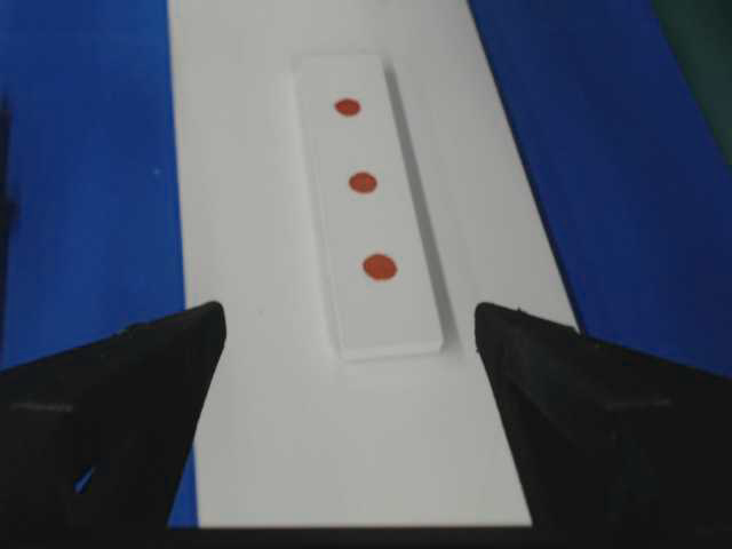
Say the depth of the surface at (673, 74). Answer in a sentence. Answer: It's about 54.6 cm away.
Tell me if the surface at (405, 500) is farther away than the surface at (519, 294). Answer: No
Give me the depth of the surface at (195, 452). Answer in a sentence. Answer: That's 37.4 cm.
